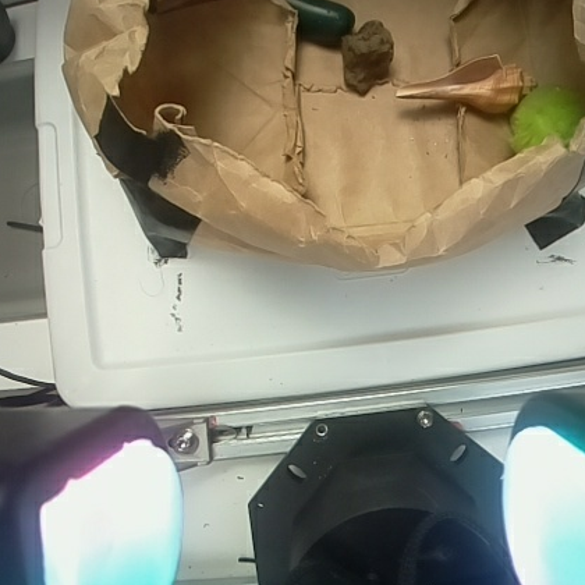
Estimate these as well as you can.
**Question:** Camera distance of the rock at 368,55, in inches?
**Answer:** Estimated at 10.6 inches.

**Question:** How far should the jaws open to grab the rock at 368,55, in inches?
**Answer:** Best guess: 1.2 inches.

